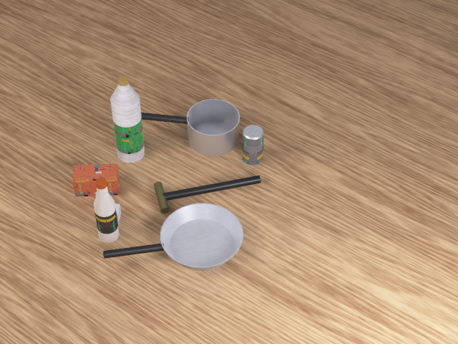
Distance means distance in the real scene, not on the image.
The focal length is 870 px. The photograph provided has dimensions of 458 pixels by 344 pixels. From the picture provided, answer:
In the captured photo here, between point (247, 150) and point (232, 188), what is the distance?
0.131 metres

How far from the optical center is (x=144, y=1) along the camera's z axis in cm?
335.6

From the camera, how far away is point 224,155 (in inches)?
109.54

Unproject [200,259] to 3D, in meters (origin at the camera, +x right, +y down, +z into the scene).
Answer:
(-0.083, 0.250, 2.491)

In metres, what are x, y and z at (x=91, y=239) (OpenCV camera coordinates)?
(-0.401, 0.198, 2.543)

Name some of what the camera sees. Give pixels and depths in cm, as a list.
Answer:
- pan (195,237): 254.6 cm
- box (89,175): 262.4 cm

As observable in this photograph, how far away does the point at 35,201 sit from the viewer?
8.681ft

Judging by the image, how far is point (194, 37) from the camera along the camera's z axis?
320.1cm

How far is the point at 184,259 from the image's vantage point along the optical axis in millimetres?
2491

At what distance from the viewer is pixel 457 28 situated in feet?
10.656

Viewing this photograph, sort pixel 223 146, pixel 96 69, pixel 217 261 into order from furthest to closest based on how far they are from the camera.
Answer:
pixel 96 69 > pixel 223 146 > pixel 217 261

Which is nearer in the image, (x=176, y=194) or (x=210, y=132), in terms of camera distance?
(x=176, y=194)

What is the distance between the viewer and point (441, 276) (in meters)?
2.457

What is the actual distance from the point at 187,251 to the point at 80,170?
42.7 cm

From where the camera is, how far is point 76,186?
8.612 feet

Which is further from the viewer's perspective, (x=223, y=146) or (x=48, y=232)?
(x=223, y=146)

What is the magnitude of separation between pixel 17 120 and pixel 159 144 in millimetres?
493

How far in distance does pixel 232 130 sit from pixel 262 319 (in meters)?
0.657
